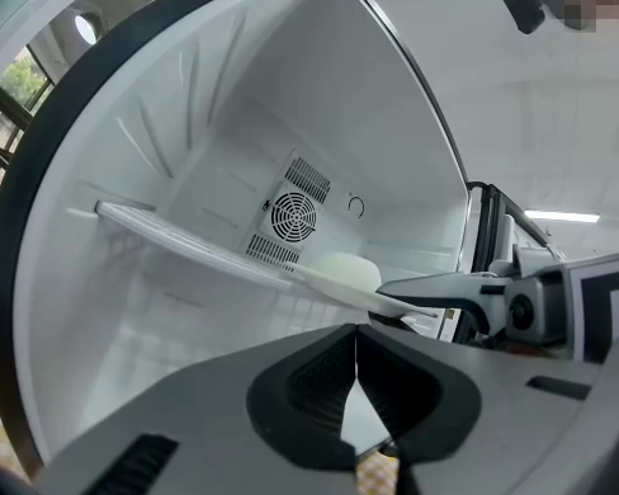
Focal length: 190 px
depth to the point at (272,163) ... 28.5 centimetres
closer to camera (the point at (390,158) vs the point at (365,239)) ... The point at (390,158)
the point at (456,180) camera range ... 23.6 centimetres
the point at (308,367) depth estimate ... 7.0 centimetres
